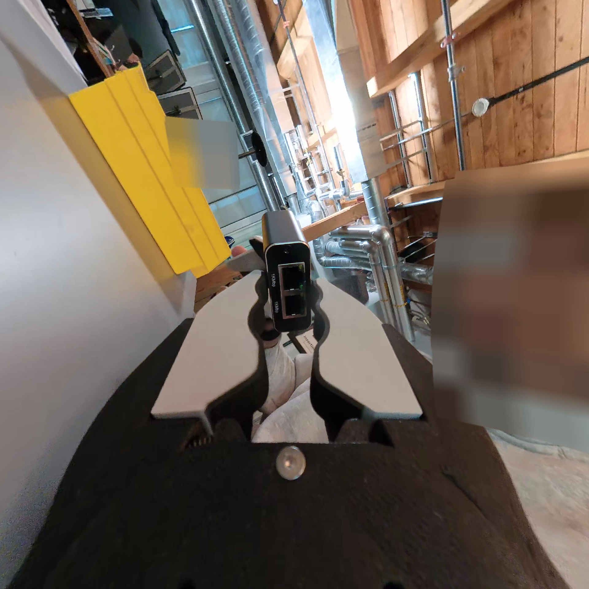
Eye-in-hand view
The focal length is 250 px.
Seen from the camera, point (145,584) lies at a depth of 37 millimeters.
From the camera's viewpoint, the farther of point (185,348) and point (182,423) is point (185,348).
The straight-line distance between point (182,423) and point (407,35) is 3744 millimeters.
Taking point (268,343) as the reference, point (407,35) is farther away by 2126 millimeters.
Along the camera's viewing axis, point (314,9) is 2258 millimeters out.
